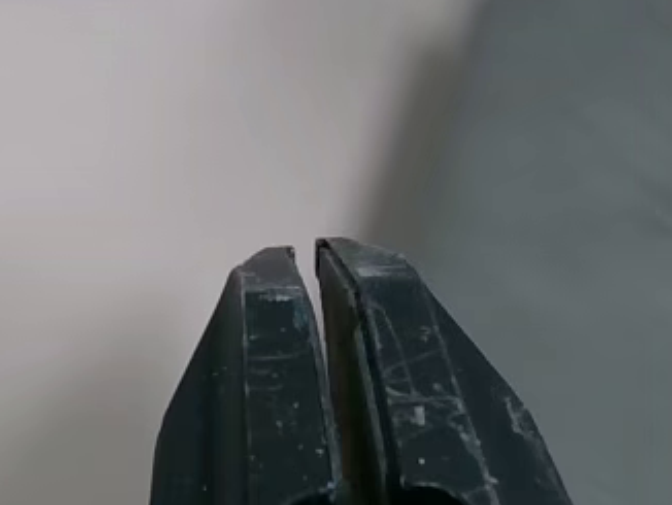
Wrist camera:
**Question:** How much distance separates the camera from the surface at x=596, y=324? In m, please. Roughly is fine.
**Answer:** 0.13 metres

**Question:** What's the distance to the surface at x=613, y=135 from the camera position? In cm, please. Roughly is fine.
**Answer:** 16 centimetres

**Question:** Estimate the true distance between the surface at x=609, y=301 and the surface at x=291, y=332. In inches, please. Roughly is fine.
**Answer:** 3 inches

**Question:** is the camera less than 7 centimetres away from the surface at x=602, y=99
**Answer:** No

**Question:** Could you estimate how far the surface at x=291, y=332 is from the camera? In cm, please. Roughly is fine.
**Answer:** 8 centimetres

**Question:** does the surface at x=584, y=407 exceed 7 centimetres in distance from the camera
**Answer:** Yes

